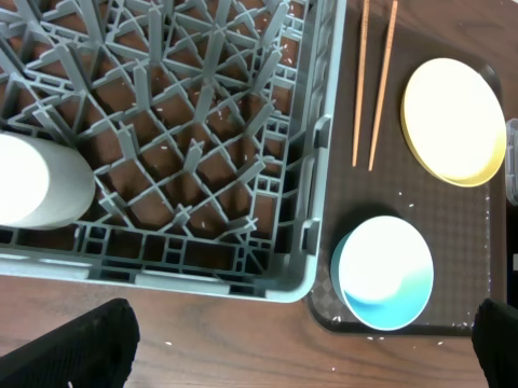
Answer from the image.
Which half of the frame is the better place to drop a tool that must not touch the part of the black tray seen at (457, 216), left or right? left
To keep a napkin apart from the black tray seen at (457, 216), which side of the photo, right or left, should it be placed on? left
The light-blue bowl seen at (387, 314) would vanish from the frame earliest under a pan in which direction, left or right? left
